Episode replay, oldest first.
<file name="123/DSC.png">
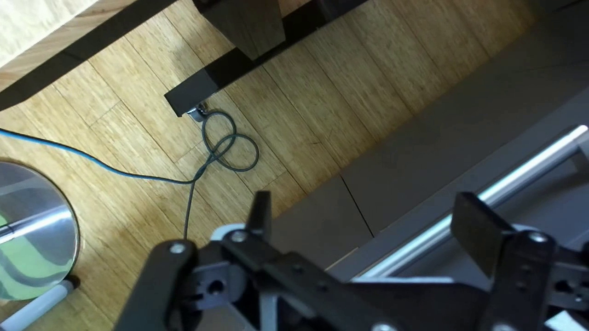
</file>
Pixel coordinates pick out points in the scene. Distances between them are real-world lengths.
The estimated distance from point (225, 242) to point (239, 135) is 949 millimetres.
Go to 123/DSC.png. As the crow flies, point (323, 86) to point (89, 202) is 838 millimetres.
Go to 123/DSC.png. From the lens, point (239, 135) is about 1041 millimetres away.
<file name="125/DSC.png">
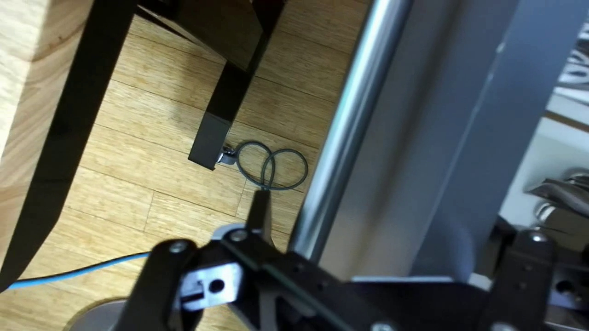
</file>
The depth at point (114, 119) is 963 millimetres.
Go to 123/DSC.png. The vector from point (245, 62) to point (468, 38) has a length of 647 millimetres.
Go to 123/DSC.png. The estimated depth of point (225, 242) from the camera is 112 millimetres.
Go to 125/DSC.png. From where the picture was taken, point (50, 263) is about 1045 millimetres away.
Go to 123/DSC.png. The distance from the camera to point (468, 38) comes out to 975 millimetres.
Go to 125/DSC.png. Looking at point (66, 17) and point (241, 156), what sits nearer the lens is point (66, 17).
